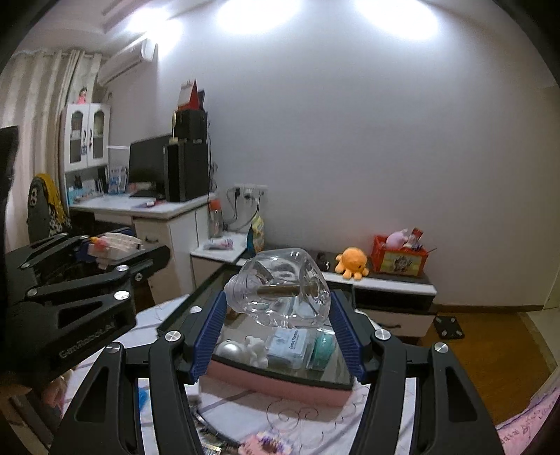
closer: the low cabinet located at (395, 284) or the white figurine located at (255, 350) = white figurine
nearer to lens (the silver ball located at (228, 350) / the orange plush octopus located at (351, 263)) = silver ball
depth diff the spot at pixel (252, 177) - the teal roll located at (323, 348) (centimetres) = 111.5
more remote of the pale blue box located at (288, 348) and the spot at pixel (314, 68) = spot at pixel (314, 68)
